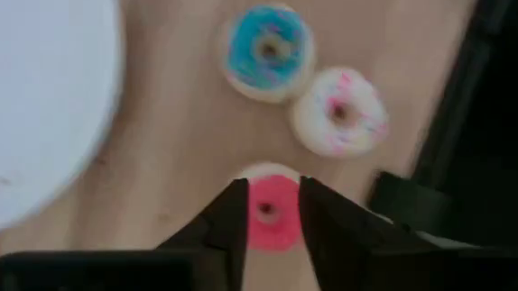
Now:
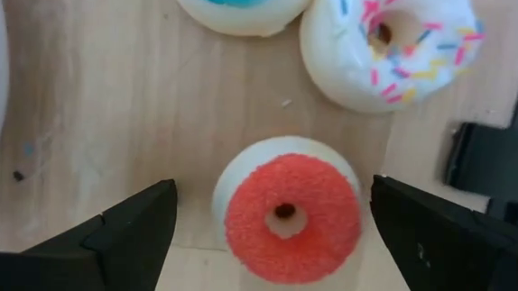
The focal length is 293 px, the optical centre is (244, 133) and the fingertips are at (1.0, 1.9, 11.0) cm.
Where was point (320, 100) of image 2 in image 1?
[299, 145]
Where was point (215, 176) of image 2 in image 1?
[228, 176]
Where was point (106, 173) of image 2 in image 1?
[160, 165]
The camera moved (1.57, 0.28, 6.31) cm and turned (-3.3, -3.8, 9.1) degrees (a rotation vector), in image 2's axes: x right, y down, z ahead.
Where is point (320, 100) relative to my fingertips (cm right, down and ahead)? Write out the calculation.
In image 1: (299, 145)
Lens distortion: small
Corrected for the turn = (299, 145) rotated by (3.3, 3.8, -9.1) degrees = (319, 118)
Shift in y = 118 - 100 = 18 px
Pixels from centre = 118 - 133 = -15 px
Depth = (focal length * move down - pixels from centre * move ahead) / shift = (293 * 0.28 - (-15) * 6.31) / 18 = (82.04 - (-94.65)) / 18 = 176.69 / 18 = 9.8 cm
Right of the camera = (x - centre x) * depth / focal length = (320 - 244) * 9.8 / 293 = 2.5 cm
Down from the camera = (y - centre y) * depth / focal length = (100 - 133) * 9.8 / 293 = -1.1 cm
Offset = (right, down, depth) - fingertips = (2.5, -1.1, 9.8) - (1.0, 1.9, 11.0) = (1.5, -3.0, -1.2) cm
If I closed now, would that point be between the fingertips? no
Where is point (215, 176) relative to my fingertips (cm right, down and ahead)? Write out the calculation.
In image 1: (228, 176)
Lens distortion: small
Corrected for the turn = (228, 176) rotated by (3.3, 3.8, -9.1) degrees = (253, 159)
Shift in x = 253 - 215 = 38 px
Pixels from centre = 253 - 244 = 9 px
Depth = (focal length * move right - pixels from centre * move ahead) / shift = (293 * 1.57 - 9 * 6.31) / 38 = (460.01 - 56.79) / 38 = 403.22 / 38 = 10.6 cm
Right of the camera = (x - centre x) * depth / focal length = (215 - 244) * 10.6 / 293 = -1.0 cm
Down from the camera = (y - centre y) * depth / focal length = (176 - 133) * 10.6 / 293 = 1.6 cm
Offset = (right, down, depth) - fingertips = (-1.0, 1.6, 10.6) - (1.0, 1.9, 11.0) = (-2.0, -0.3, -0.4) cm
If I closed now, would that point be between the fingertips? maybe
